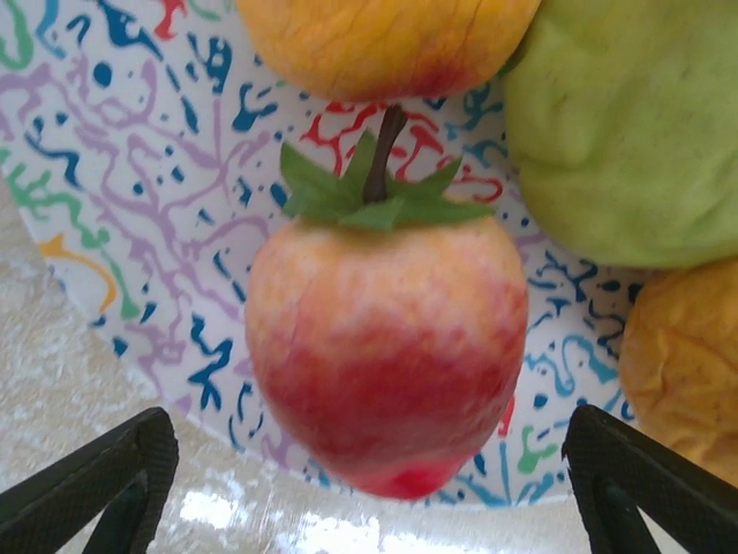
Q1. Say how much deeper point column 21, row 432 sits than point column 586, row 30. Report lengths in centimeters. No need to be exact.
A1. Point column 21, row 432 is farther by 5 cm.

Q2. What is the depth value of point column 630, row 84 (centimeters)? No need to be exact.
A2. It's about 7 cm away.

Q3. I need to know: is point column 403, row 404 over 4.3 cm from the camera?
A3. Yes

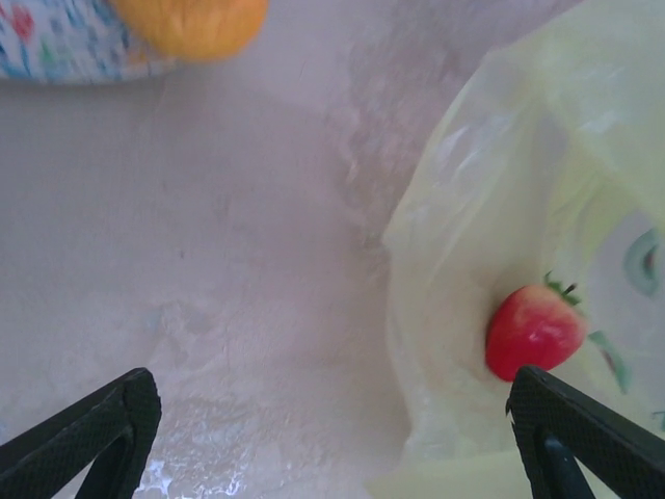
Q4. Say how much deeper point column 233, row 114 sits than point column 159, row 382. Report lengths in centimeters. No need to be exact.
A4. Point column 233, row 114 is farther by 4 cm.

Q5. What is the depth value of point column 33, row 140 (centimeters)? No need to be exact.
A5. It's about 16 cm away.

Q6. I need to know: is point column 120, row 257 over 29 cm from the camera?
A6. No

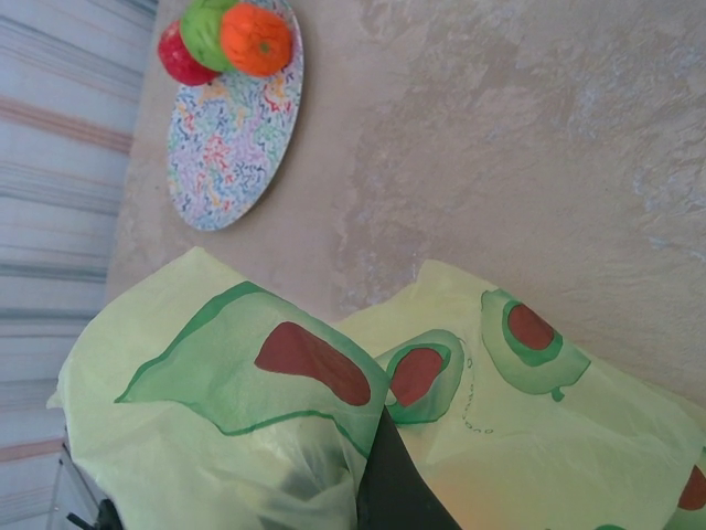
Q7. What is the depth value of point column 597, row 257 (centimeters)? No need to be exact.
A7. It's about 22 cm away.

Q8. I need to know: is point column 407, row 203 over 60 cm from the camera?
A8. No

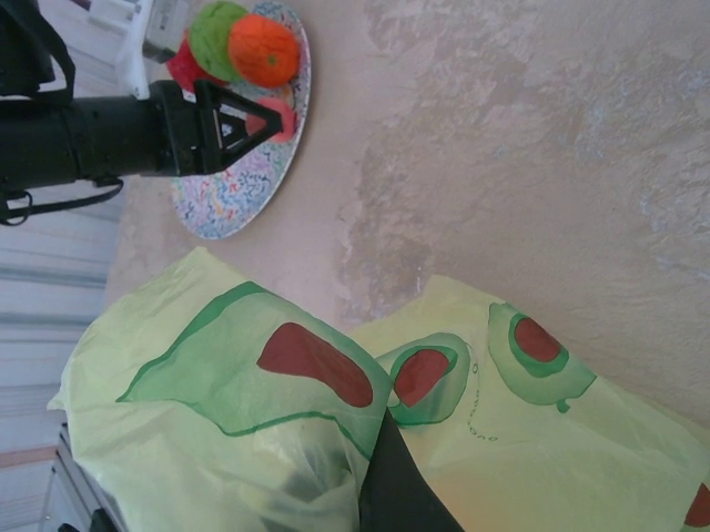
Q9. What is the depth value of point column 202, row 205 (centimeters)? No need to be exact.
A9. It's about 49 cm away.

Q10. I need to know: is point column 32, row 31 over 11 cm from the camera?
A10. Yes

